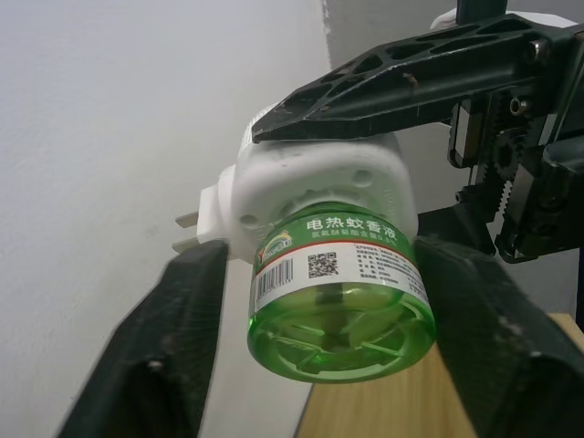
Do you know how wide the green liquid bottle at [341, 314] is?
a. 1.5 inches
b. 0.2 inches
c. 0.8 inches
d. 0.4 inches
a.
